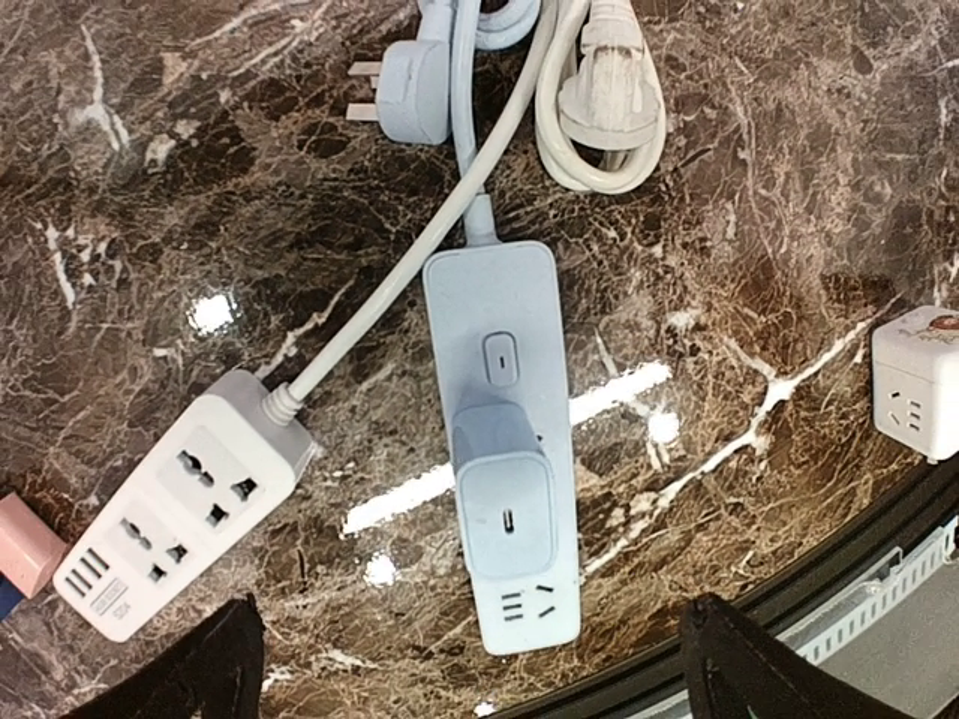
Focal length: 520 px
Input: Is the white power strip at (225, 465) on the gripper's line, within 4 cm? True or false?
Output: False.
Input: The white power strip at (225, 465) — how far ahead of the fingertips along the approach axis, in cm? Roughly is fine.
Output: 8 cm.
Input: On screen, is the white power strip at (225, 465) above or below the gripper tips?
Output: Above.
